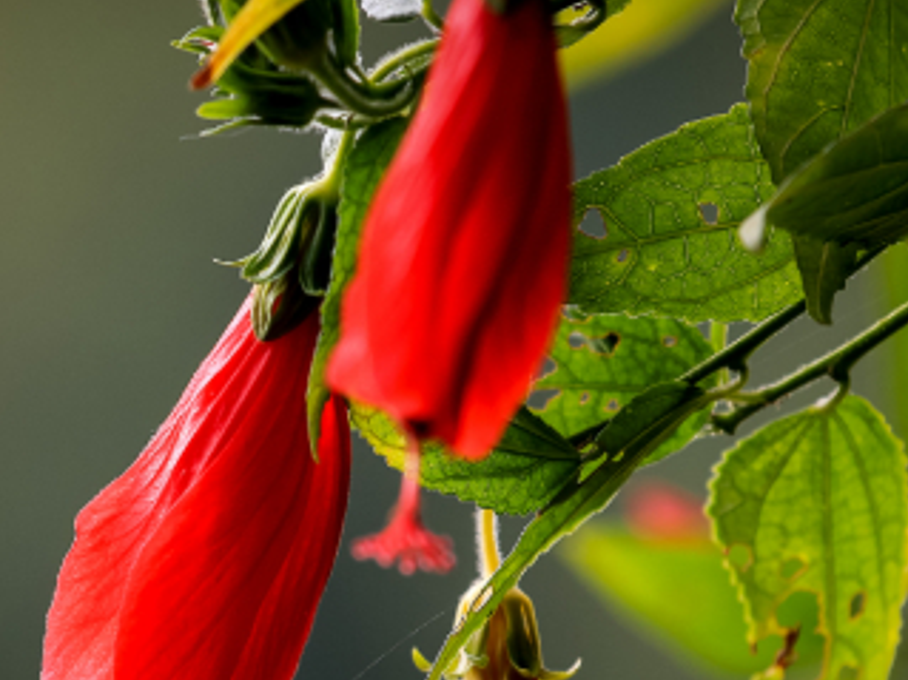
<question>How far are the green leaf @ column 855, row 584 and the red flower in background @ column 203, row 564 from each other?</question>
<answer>approximately 7.1cm</answer>
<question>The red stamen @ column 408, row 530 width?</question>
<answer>approximately 1.0cm</answer>
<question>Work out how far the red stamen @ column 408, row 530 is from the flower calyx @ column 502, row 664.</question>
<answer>approximately 2.0cm</answer>
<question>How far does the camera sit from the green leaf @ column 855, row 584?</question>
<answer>approximately 19.7cm</answer>
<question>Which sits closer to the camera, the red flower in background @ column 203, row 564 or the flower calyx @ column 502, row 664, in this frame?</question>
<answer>the red flower in background</answer>
